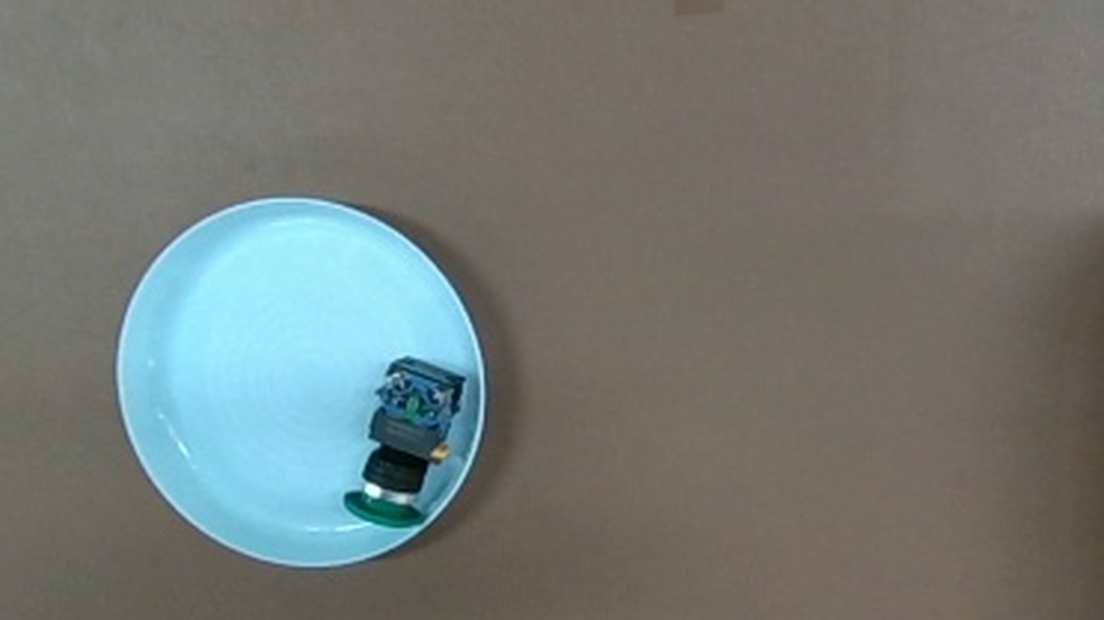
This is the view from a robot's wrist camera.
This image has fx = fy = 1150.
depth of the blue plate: 578 mm
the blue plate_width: 183 mm
